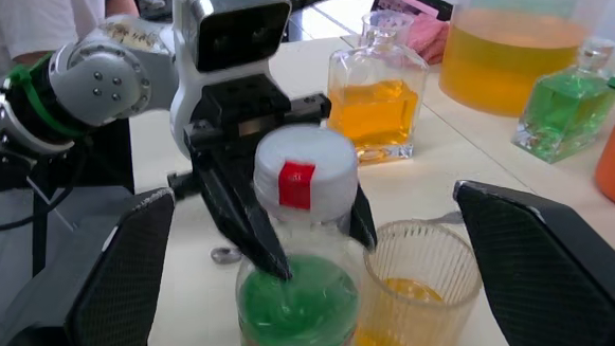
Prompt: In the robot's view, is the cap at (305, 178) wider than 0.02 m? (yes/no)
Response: yes

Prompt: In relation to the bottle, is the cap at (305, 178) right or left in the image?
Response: left

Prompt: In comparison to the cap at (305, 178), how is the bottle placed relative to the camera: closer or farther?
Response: farther

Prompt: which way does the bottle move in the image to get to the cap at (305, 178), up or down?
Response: down

